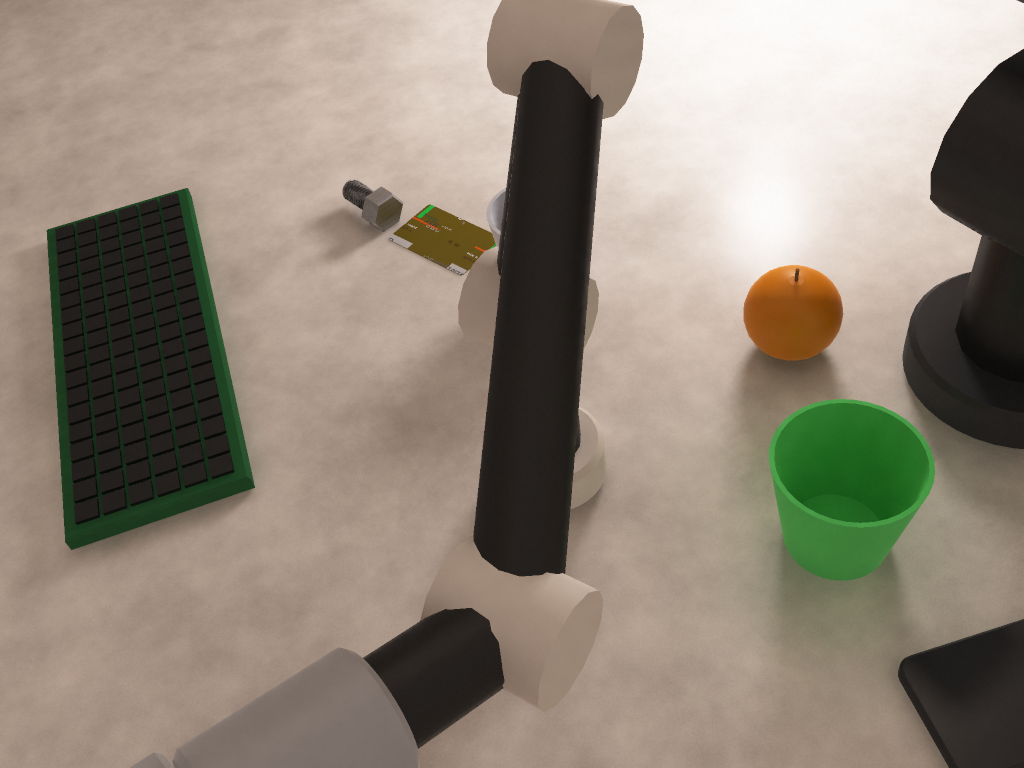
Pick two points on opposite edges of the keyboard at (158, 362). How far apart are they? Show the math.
True span ≈ 13.2 cm
Edges: (56, 384), (224, 348)
Span in the image = √((224 - 56)² + (384 - 348)²) = 172 px
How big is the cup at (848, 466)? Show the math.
True span ≈ 10.5 cm
Edges: (789, 553), (888, 409)
Span in the image = √((888 - 789)² + (553 - 409)²) = 175 px
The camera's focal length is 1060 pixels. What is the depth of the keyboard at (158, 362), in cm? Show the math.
Depth = focal length · true span / span in the image = 1060 · 13.2 / 172 = 81.3 cm
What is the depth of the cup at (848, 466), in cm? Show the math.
Depth = focal length · true span / span in the image = 1060 · 10.5 / 175 = 63.6 cm
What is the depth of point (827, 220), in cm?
85.9
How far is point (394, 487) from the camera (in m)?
0.733
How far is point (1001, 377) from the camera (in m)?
0.689
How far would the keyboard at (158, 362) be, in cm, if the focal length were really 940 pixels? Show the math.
Depth = focal length · true span / span in the image = 940 · 13.2 / 172 = 72.1 cm
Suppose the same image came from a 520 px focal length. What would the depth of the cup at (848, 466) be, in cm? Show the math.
Depth = focal length · true span / span in the image = 520 · 10.5 / 175 = 31.2 cm
